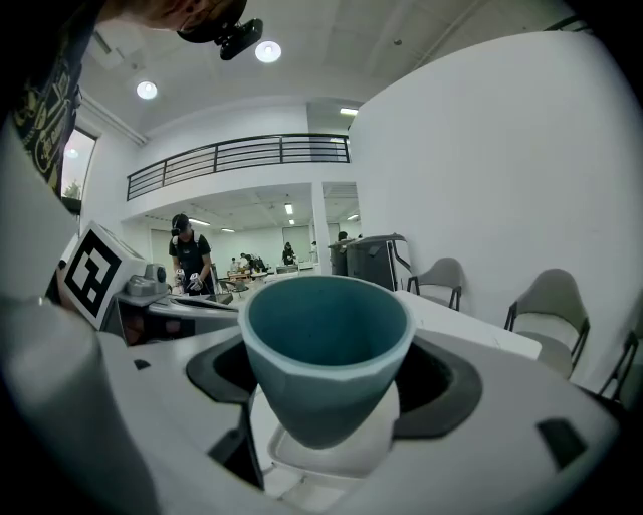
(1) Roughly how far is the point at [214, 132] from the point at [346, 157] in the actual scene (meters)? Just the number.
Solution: 3.2
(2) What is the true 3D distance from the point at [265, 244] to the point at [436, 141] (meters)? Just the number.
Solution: 6.5
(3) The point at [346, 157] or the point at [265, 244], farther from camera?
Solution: point at [265, 244]
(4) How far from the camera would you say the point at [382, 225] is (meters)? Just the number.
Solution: 2.3
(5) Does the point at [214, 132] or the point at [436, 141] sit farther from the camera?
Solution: point at [214, 132]
